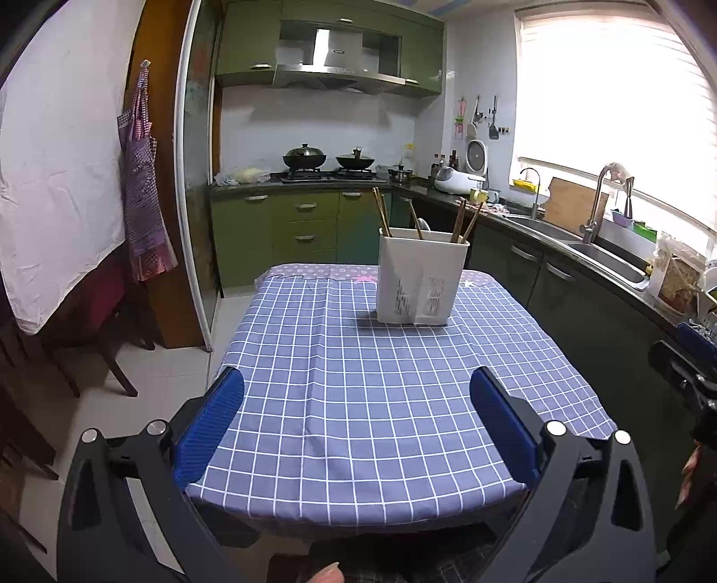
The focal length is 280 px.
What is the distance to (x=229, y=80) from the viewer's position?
4.664ft

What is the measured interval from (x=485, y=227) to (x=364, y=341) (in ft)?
3.17

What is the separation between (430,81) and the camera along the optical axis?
1689mm

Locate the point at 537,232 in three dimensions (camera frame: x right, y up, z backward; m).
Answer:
(0.736, 0.245, -0.920)

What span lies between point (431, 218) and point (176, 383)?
1663mm

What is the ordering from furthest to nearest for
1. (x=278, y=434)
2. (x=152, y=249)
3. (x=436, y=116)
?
(x=436, y=116), (x=152, y=249), (x=278, y=434)

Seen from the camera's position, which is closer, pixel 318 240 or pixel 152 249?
pixel 152 249

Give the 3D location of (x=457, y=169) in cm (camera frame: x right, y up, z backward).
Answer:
(80.0, 97.3, -190.9)

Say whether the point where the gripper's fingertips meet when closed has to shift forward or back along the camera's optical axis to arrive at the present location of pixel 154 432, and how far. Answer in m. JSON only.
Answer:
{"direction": "back", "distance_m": 0.070}

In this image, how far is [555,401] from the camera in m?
0.31

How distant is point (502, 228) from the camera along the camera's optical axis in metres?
1.02

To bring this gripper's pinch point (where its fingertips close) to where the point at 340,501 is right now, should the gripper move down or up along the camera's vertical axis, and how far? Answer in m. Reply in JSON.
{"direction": "down", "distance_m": 0.165}

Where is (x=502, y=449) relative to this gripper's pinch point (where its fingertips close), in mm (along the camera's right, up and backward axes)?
(52, -20, 55)

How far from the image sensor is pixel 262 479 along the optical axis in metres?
0.22

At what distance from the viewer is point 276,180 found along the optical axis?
179.1cm

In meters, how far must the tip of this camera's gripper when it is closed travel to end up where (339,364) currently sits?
0.27

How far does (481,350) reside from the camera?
1.400 ft

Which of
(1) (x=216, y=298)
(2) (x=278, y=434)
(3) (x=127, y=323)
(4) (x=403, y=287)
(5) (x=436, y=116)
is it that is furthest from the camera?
(5) (x=436, y=116)

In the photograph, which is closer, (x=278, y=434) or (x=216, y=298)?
(x=278, y=434)

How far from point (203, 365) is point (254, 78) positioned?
1974 mm

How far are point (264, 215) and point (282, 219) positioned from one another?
0.13 m

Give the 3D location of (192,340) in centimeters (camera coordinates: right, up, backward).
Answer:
(-94.3, -27.1, -137.8)

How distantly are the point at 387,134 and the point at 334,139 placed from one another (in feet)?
1.64

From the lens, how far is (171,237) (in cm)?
108.1

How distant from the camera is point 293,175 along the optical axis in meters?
1.85

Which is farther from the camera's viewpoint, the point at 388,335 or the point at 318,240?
the point at 318,240

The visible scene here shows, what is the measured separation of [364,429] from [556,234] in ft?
4.22
